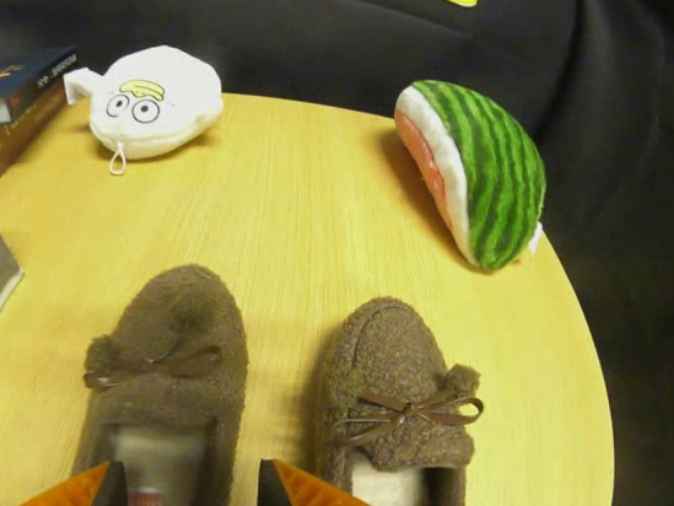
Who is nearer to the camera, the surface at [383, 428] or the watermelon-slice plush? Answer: the surface at [383, 428]
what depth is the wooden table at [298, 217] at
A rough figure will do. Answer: about 39cm
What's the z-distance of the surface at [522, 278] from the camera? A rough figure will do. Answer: about 40cm
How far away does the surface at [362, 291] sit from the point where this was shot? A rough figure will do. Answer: about 33cm
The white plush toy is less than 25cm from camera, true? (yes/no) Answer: no
